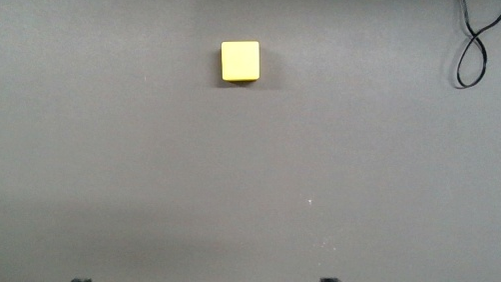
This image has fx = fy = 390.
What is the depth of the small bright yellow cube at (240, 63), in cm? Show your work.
Real size ≈ 5.1 cm
Edges: (240, 41), (240, 80)
Size in pixels = 80 - 41 = 39 px
Depth = focal length × real size / size in pixels = 390 × 5.1 / 39 = 51.0 cm
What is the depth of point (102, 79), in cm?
58.0
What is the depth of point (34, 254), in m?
0.625
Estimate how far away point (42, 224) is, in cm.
61.7
